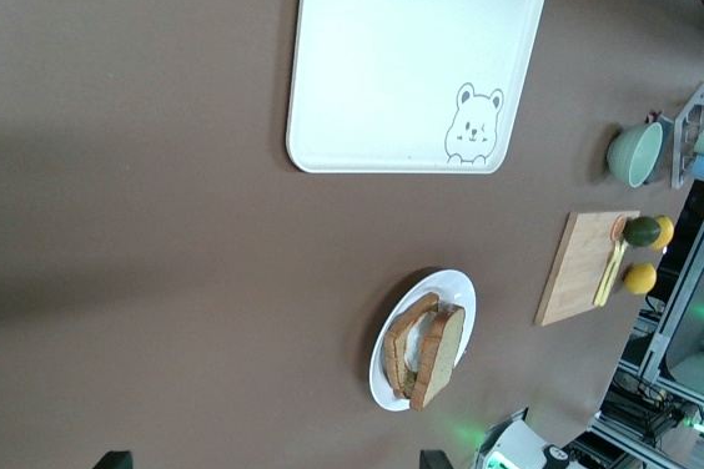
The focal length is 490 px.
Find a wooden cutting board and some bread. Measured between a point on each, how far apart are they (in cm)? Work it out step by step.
Wooden cutting board: at (586, 243), depth ≈ 98.4 cm
Bread: at (400, 374), depth ≈ 67.8 cm
Offset in the image plane ≈ 48.6 cm
Depth offset = 98.4 - 67.8 = 30.6 cm
Straight-line distance = sqrt(offset in the image plane^2 + depth offset^2) = sqrt(48.6^2 + 30.6^2) = 57.4 cm
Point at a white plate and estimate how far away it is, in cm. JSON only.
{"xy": [449, 285], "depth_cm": 69.4}
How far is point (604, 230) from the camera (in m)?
1.020
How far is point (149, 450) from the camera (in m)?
0.497
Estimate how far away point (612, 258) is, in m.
1.102
